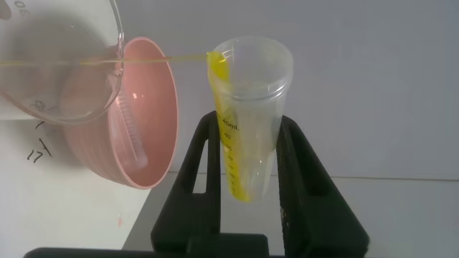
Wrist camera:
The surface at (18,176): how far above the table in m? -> About 0.000 m
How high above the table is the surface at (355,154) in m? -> About 0.342 m
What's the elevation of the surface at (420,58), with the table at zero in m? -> About 0.381 m
